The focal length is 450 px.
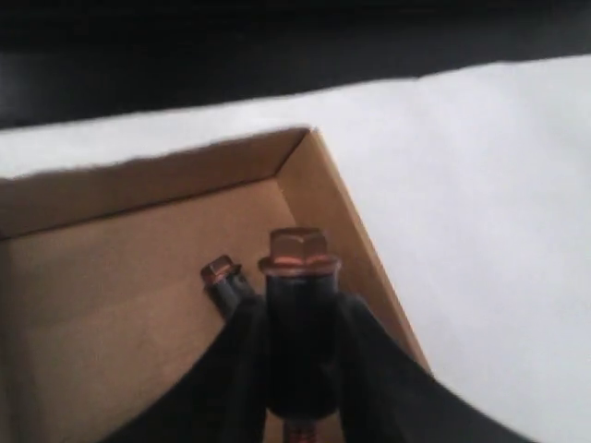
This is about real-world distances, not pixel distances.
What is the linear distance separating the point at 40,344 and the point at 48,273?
0.087ft

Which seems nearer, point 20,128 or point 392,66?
point 20,128

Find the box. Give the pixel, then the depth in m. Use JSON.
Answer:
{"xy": [139, 185], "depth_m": 0.179}

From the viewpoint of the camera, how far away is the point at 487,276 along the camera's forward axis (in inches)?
9.67

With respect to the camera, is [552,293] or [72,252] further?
[552,293]

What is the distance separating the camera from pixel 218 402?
0.071m

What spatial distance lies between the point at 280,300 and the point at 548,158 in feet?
0.840

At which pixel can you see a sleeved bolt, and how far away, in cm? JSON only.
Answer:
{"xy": [297, 257], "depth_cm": 10.5}

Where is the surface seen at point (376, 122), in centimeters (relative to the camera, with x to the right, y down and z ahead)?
(4.6, -4.6, 26.1)

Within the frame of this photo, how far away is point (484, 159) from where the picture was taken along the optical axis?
276 millimetres

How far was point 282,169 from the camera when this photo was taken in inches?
8.55

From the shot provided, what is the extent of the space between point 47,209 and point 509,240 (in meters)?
0.231

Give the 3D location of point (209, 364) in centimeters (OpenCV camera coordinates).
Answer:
(-1.6, 3.0, 8.4)

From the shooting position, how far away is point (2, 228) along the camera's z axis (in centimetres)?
17.0

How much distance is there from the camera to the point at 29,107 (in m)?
0.201

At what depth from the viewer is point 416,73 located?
28.5 cm

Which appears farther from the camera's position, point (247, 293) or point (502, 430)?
point (247, 293)

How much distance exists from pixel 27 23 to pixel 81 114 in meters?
0.053

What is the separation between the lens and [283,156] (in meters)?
0.207
